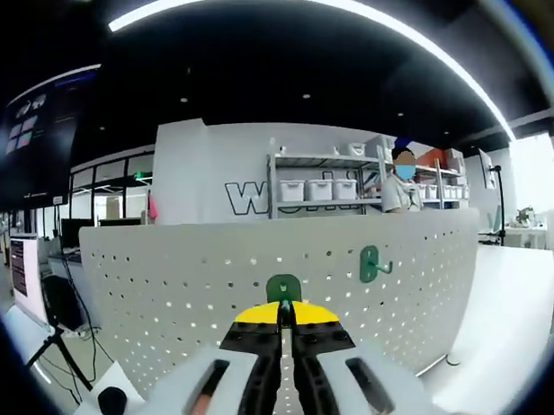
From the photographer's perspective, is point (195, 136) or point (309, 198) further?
point (195, 136)

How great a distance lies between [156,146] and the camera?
2.419m

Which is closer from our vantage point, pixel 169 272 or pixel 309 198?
pixel 169 272

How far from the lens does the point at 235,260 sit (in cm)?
18.1

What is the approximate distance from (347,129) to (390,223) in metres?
3.237

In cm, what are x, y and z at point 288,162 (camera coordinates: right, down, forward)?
(14.2, -58.2, 239.6)

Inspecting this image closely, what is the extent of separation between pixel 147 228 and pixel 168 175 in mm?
2721

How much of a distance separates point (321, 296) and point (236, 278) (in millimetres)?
93

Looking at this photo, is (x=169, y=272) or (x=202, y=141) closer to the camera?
(x=169, y=272)

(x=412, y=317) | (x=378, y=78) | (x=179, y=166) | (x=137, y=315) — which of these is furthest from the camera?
(x=179, y=166)

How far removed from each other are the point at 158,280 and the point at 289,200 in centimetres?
201.9

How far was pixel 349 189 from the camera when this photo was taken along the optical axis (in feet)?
7.623

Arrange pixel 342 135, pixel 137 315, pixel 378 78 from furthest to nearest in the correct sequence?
pixel 342 135
pixel 378 78
pixel 137 315

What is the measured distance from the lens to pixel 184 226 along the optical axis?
17.7 centimetres

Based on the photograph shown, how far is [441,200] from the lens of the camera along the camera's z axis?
2.249m

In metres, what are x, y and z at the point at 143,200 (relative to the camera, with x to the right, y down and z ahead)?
(-2.524, -0.148, 2.957)

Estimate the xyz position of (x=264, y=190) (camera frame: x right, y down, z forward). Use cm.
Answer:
(-17.3, -23.6, 269.5)

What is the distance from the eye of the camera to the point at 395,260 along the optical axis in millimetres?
197

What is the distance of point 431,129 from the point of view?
8.575 feet

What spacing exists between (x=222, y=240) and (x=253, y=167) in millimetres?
2602

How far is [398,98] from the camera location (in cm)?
208.4

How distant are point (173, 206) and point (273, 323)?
276.4 cm

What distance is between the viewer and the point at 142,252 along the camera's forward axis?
0.171m
